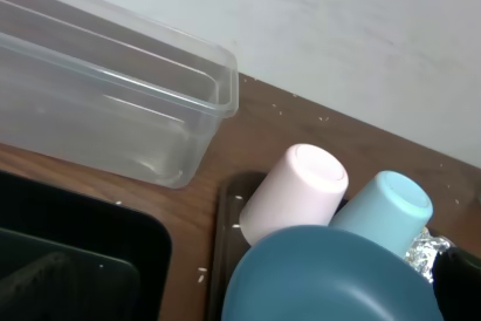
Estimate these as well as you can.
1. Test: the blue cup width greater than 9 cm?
Nope.
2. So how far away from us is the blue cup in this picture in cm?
31.5 cm.
